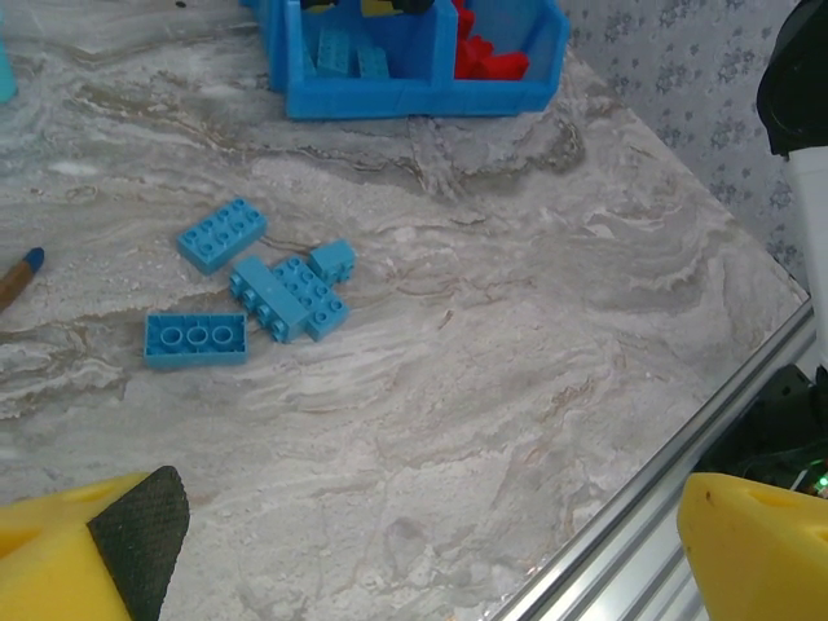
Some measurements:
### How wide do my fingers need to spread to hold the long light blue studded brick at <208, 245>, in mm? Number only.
34

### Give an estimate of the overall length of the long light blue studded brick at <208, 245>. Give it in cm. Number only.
6.6

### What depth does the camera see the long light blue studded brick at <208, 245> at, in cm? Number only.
37.9

